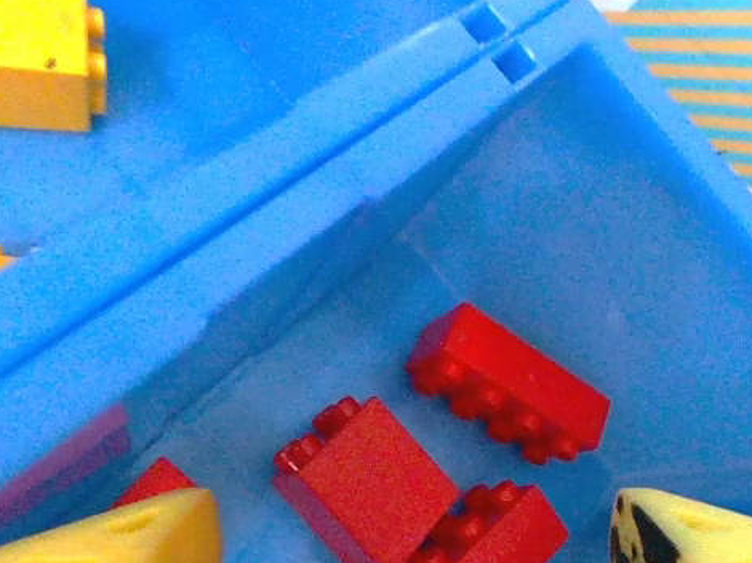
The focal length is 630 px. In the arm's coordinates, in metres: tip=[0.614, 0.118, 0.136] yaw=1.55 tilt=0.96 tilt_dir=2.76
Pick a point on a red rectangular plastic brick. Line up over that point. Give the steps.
Red rectangular plastic brick: at (501, 381)
Going straight down, the gripper lands at: (245, 543)
Gap right in the image ≈ 0.069 m
Gap up in the image ≈ 0.048 m
Image right, in the arm's axes = (cos(yaw), sin(yaw)) = (cos(1.55), sin(1.55)) = (0.021, 1.000)
Image up, in the arm's axes = (-sin(yaw), cos(yaw)) = (-1.000, 0.021)
Move = gap right × image right + gap up × image up = 0.069 × (0.021, 1.000) + 0.048 × (-1.000, 0.021) = (-0.047, 0.070) m
Goal = tip + move = (0.614, 0.118) + (-0.047, 0.070) = (0.567, 0.188) m
Length of the move = √((-0.047)² + 0.070²) = 0.084 m
Lined up to begin with (within 0.02 m)? 0.084 ≥ 0.02, so no
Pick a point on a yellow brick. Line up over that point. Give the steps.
Yellow brick: at (10, 40)
Going straight down, the gripper lands at: (245, 543)
Gap right in the image ≈ -0.085 m
Gap up in the image ≈ 0.125 m
Image right, in the arm's axes = (cos(yaw), sin(yaw)) = (cos(1.55), sin(1.55)) = (0.021, 1.000)
Image up, in the arm's axes = (-sin(yaw), cos(yaw)) = (-1.000, 0.021)
Move = gap right × image right + gap up × image up = -0.085 × (0.021, 1.000) + 0.125 × (-1.000, 0.021) = (-0.127, -0.082) m
Goal = tip + move = (0.614, 0.118) + (-0.127, -0.082) = (0.487, 0.036) m
Length of the move = √((-0.127)² + (-0.082)²) = 0.151 m
Lined up to begin with (within 0.02 m)? 0.151 ≥ 0.02, so no
